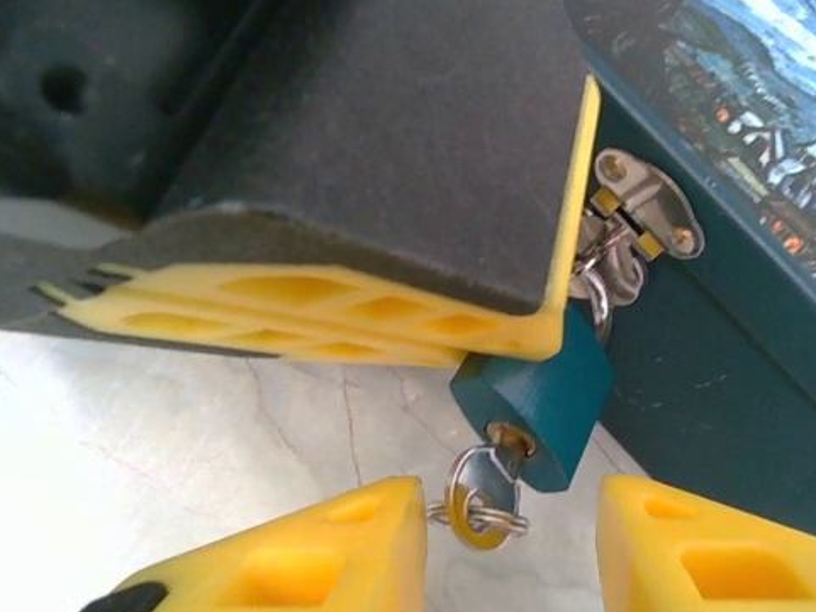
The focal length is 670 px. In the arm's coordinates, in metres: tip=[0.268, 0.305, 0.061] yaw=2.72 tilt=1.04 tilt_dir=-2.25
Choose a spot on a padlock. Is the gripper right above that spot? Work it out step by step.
Padlock: at (548, 402)
Spot straight below the gripper: (495, 518)
Error right in the picture ≈ 0.004 m
Error up in the picture ≈ 0.015 m
Picture right, in the arm's axes = (cos(yaw), sin(yaw)) = (cos(2.72), sin(2.72)) = (-0.912, 0.409)
Picture up, in the arm's axes = (-sin(yaw), cos(yaw)) = (-0.409, -0.912)
Move = error right × picture right + error up × picture up = 0.004 × (-0.912, 0.409) + 0.015 × (-0.409, -0.912) = (-0.010, -0.012) m
New position = tip + move = (0.268, 0.305) + (-0.010, -0.012) = (0.258, 0.293) m
Length of the move = √((-0.010)² + (-0.012)²) = 0.016 m
Lined up (within 0.02 m)? 0.016 < 0.02, so yes
